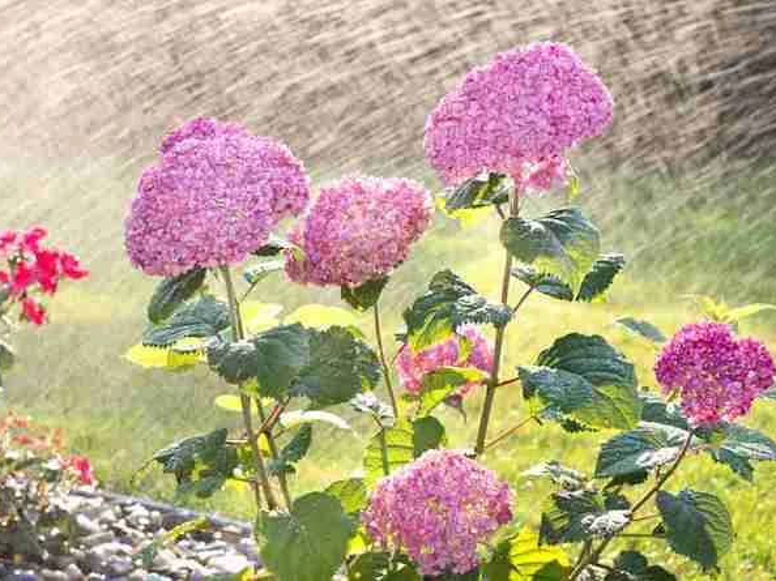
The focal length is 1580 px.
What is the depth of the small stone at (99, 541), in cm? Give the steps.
Endpoints: (81, 547), (111, 534)
Physical span ≈ 8.4 cm
Span in pixels = √((111 − 81)² + (547 − 534)²) = 33 px
Distance = focal length × physical span / span in pixels = 1580 × 8.4 / 33 = 402.2 cm
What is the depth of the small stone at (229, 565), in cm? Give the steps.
Endpoints: (214, 574), (249, 561)
Physical span ≈ 9.4 cm
Span in pixels = √((249 − 214)² + (574 − 561)²) = 37 px
Distance = focal length × physical span / span in pixels = 1580 × 9.4 / 37 = 401.4 cm
